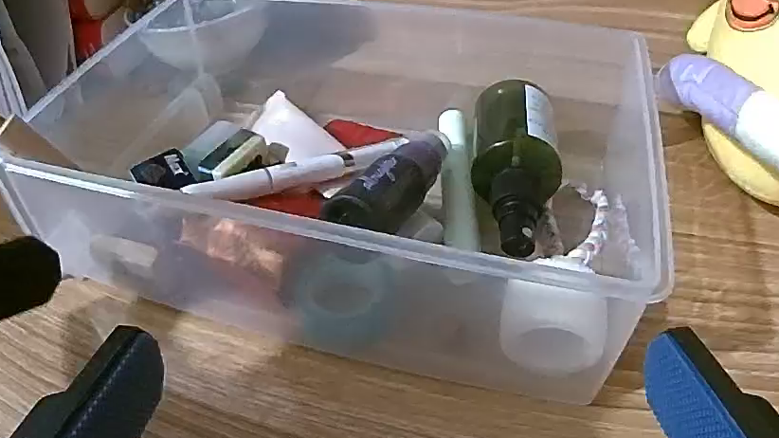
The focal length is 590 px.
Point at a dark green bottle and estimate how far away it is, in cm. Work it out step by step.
Location: (517, 169)
Edge pixels: (471, 168), (561, 168)
Apparent span = 561 - 471 = 90 px
Actual span ≈ 4.0 cm
Depth = focal length * actual span / apparent span = 590 * 4.0 / 90 = 26.2 cm
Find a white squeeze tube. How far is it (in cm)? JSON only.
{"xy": [460, 220], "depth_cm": 24.8}
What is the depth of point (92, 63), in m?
0.26
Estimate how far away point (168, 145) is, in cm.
31.8
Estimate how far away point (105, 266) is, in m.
0.23
